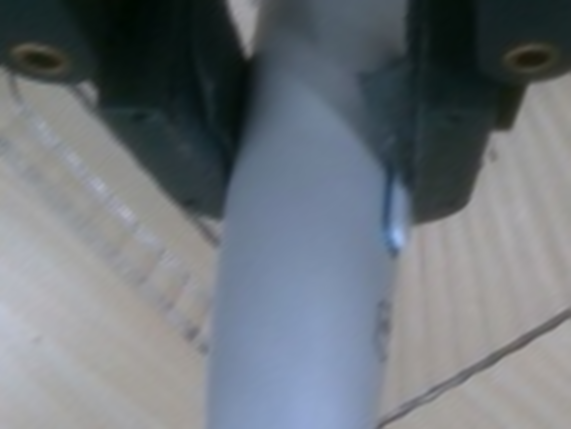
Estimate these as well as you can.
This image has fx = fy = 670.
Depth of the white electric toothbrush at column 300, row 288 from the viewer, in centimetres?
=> 8.1
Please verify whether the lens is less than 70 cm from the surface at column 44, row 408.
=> yes
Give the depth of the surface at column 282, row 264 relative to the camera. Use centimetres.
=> 8.2
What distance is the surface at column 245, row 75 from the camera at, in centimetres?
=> 9.6
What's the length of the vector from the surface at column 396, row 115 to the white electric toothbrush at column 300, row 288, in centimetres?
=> 2.6
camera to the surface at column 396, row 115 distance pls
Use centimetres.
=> 8.6
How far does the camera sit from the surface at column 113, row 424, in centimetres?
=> 29.6
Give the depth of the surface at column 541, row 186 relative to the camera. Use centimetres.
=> 20.9
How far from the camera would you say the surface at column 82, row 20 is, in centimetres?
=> 6.8
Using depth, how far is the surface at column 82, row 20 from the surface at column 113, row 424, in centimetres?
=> 25.8
